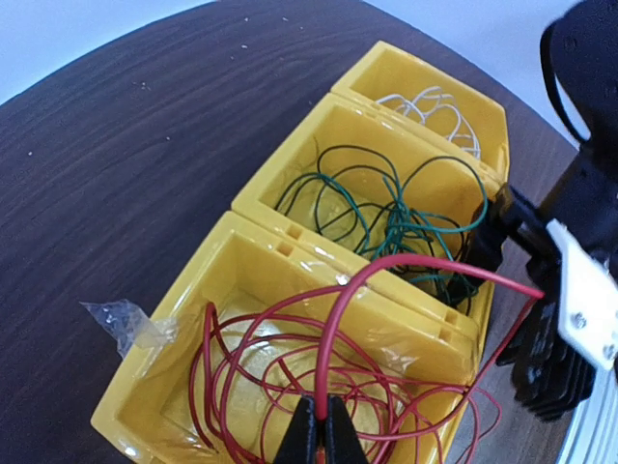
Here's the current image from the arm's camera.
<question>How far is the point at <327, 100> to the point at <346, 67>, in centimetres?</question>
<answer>Best guess: 18.8 centimetres.</answer>
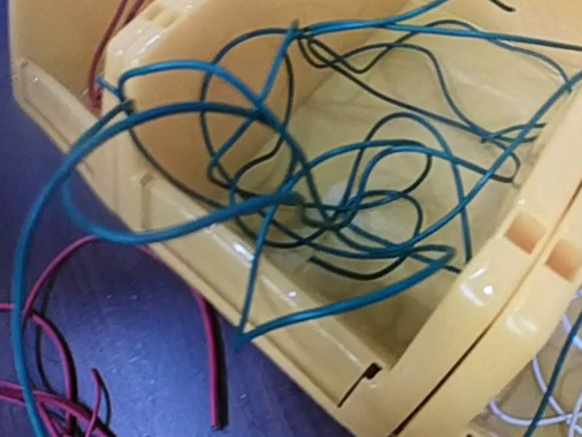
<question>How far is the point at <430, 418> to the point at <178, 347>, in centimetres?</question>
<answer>Best guess: 10.8 centimetres.</answer>
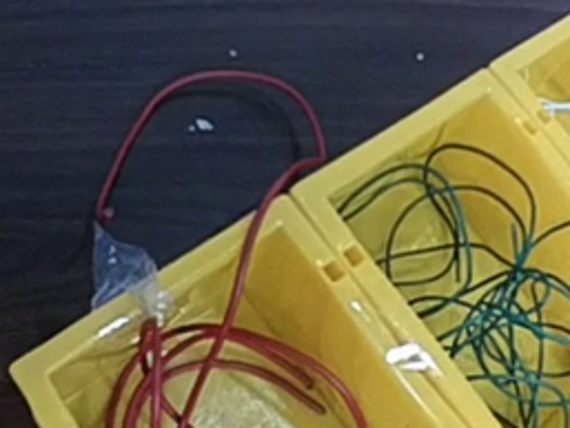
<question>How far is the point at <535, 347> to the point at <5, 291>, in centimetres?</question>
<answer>Best guess: 25.5 centimetres.</answer>
